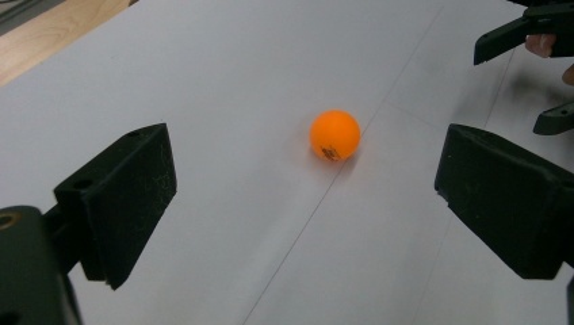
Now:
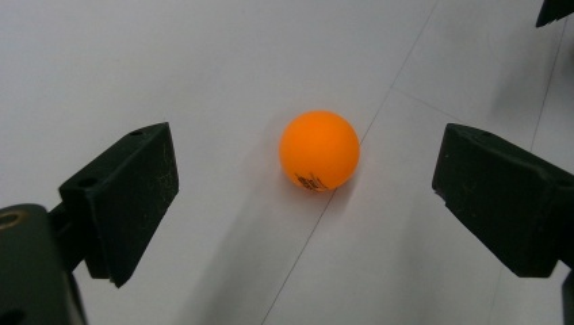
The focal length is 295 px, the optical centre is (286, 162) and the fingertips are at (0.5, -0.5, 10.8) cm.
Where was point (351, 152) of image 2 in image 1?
[355, 134]
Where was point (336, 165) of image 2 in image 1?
[346, 142]
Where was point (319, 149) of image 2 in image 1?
[336, 130]
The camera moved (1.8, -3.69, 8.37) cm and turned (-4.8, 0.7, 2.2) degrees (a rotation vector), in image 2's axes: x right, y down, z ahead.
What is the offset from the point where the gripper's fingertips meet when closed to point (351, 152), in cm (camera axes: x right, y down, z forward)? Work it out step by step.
Match in image 1: (355, 134)
Lens distortion: small
With the camera's turn undone = (355, 134) rotated by (4.8, -0.7, -2.2) degrees = (350, 106)
Parallax in y = 106 - 152 = -46 px
Pixels from centre = 106 - 162 = -56 px
Depth = (focal length · move down - pixels from centre · move ahead) / parallax = (295 · (-3.69) - (-56) · 8.37) / (-46) = (-1088.55 - (-468.72)) / (-46) = -619.83 / (-46) = 13.5 cm
Right of the camera = (x - centre x) · depth / focal length = (351 - 286) · 13.5 / 295 = 3.0 cm
Down from the camera = (y - centre y) · depth / focal length = (152 - 162) · 13.5 / 295 = -0.5 cm
Offset = (right, down, depth) - fingertips = (3.0, -0.5, 13.5) - (0.5, -0.5, 10.8) = (2.5, 0.0, 2.7) cm
If I closed now, would that point be between the fingertips? no
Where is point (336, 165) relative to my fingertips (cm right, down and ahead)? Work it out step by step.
Match in image 1: (346, 142)
Lens distortion: small
With the camera's turn undone = (346, 142) rotated by (4.8, -0.7, -2.2) degrees = (342, 115)
Parallax in y = 115 - 165 = -50 px
Pixels from centre = 115 - 162 = -47 px
Depth = (focal length · move down - pixels from centre · move ahead) / parallax = (295 · (-3.69) - (-47) · 8.37) / (-50) = (-1088.55 - (-393.39)) / (-50) = -695.16 / (-50) = 13.9 cm
Right of the camera = (x - centre x) · depth / focal length = (336 - 286) · 13.9 / 295 = 2.4 cm
Down from the camera = (y - centre y) · depth / focal length = (165 - 162) · 13.9 / 295 = 0.1 cm
Offset = (right, down, depth) - fingertips = (2.4, 0.1, 13.9) - (0.5, -0.5, 10.8) = (1.9, 0.6, 3.1) cm
If I closed now, would that point be between the fingertips? no
